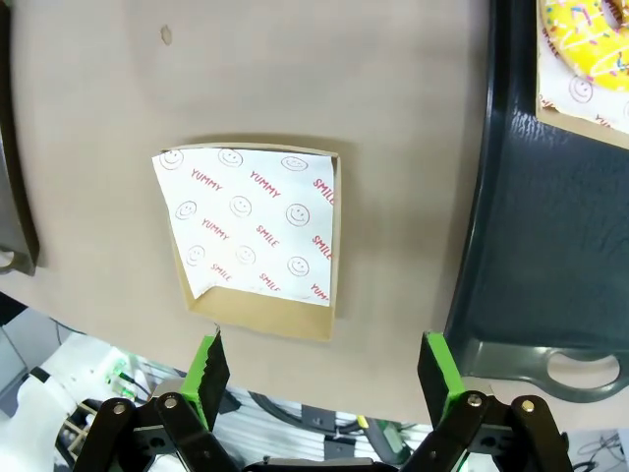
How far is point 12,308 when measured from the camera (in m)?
0.99

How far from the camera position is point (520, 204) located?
0.680 feet

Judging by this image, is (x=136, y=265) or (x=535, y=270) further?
(x=136, y=265)

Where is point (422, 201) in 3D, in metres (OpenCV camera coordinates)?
(0.071, -0.030, 0.231)

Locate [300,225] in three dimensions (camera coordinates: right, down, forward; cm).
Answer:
(-1.1, -1.5, 26.4)

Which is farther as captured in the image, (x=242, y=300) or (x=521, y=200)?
(x=242, y=300)

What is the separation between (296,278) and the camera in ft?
0.94

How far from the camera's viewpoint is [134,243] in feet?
1.05

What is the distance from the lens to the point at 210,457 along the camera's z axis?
80 millimetres

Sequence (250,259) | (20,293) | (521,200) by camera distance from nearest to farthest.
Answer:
(521,200)
(250,259)
(20,293)

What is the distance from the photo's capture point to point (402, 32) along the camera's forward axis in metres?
0.19

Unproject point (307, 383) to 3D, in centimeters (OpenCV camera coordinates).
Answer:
(-0.8, 13.8, 33.7)

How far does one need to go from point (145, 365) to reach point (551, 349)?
2.318 ft

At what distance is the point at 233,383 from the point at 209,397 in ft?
0.90

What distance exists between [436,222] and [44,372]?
2.348ft

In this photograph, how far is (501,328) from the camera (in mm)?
250

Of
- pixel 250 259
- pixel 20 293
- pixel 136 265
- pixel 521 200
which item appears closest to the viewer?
pixel 521 200

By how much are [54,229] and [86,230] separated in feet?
0.24

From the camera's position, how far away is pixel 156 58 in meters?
0.23

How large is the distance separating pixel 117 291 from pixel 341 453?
0.51 meters

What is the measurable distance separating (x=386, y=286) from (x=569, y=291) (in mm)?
146

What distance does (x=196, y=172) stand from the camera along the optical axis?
0.24 meters
